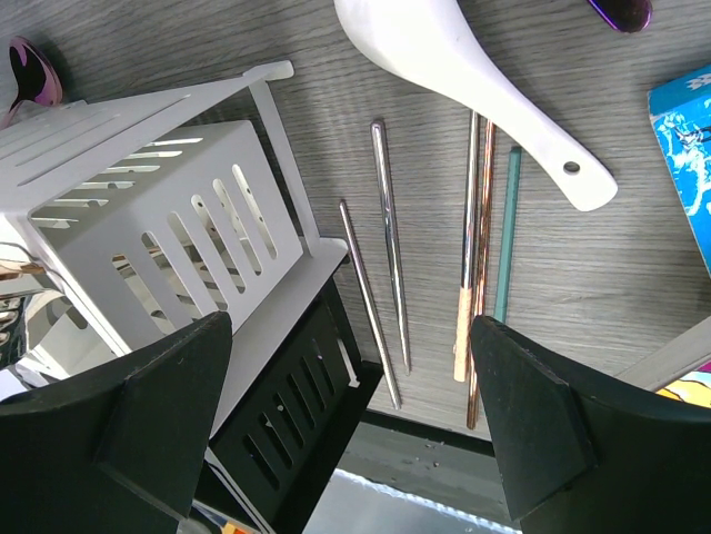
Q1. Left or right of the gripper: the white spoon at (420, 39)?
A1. right

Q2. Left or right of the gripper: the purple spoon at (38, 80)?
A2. left

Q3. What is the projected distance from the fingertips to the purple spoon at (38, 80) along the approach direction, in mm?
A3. 183 mm

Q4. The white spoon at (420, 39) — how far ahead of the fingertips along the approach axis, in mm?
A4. 73 mm

